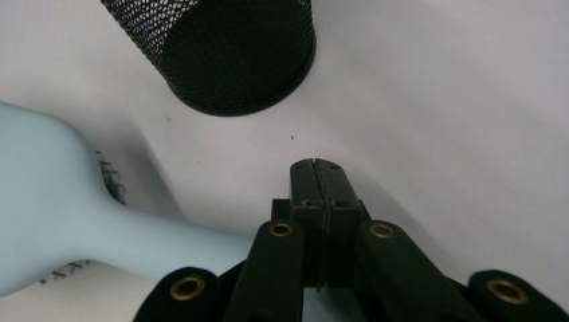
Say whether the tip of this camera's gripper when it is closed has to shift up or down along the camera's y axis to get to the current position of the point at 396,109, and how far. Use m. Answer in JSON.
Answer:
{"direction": "up", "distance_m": 0.032}

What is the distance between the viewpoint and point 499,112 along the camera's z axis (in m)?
0.127

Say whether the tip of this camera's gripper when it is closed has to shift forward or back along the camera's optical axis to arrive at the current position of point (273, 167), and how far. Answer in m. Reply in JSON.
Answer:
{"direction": "forward", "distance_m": 0.020}

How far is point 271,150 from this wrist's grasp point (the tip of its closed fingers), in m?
0.030

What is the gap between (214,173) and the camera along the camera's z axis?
0.135m

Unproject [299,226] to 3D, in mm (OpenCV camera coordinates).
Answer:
(4, 16, 71)

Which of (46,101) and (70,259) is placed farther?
(46,101)

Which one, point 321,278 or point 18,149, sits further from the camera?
point 18,149

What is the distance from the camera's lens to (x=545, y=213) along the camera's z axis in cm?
11.1

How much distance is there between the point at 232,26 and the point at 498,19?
13.1 centimetres

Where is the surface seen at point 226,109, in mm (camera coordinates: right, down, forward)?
(-28, -25, 141)

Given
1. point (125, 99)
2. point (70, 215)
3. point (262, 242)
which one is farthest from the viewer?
point (125, 99)

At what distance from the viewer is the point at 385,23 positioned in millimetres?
150

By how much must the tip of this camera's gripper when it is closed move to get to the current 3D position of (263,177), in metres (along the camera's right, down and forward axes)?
(-0.018, -0.001, 0.019)

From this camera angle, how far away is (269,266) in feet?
0.191

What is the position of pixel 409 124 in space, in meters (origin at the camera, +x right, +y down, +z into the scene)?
(0.057, -0.017, 0.130)

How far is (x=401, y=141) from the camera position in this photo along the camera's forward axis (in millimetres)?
128

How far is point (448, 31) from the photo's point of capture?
143 millimetres

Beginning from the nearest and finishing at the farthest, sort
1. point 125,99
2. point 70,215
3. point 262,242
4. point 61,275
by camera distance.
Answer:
point 262,242, point 70,215, point 61,275, point 125,99

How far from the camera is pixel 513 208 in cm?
11.3

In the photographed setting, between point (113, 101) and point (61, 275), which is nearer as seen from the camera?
point (61, 275)

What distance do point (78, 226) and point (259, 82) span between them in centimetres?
8.9

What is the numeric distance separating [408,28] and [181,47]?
0.366ft

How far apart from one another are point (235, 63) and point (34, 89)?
0.136 meters

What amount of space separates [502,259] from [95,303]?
164 millimetres

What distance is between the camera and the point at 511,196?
0.376 ft

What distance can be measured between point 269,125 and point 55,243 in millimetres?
94
